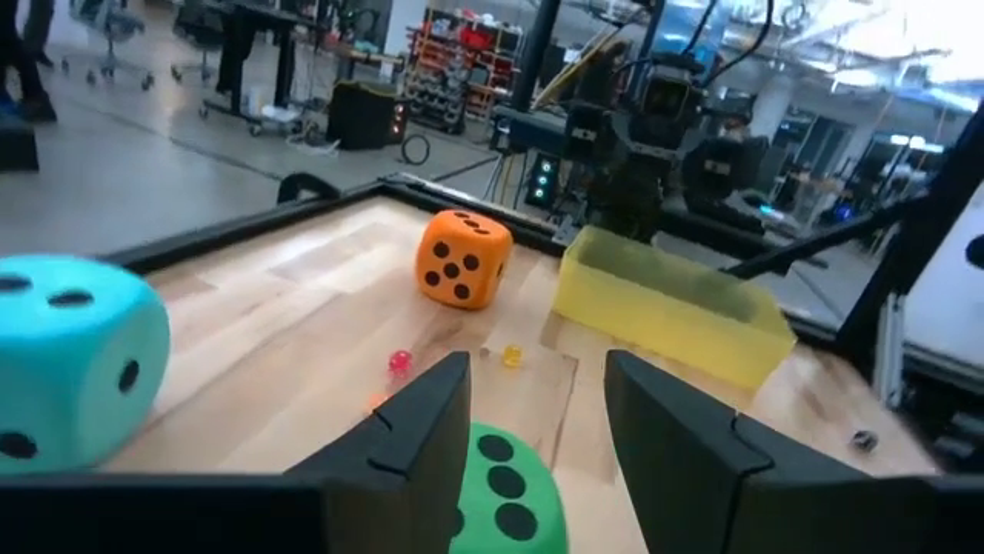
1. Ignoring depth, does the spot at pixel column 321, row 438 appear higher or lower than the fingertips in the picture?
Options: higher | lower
lower
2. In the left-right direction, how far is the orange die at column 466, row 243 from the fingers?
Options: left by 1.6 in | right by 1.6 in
left by 1.6 in
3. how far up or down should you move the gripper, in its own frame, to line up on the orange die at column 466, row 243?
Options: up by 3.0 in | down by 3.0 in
down by 3.0 in
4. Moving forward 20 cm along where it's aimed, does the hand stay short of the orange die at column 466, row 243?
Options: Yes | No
Yes
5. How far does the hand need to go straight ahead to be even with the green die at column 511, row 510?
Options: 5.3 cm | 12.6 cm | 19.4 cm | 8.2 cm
5.3 cm
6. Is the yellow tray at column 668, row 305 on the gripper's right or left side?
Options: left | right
right
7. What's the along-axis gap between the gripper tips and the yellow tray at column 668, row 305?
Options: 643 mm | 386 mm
386 mm
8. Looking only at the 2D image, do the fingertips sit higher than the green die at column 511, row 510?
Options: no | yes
yes
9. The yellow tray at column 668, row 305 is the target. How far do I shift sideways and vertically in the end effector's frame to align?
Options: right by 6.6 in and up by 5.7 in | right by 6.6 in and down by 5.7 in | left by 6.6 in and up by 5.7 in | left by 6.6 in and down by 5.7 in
right by 6.6 in and down by 5.7 in
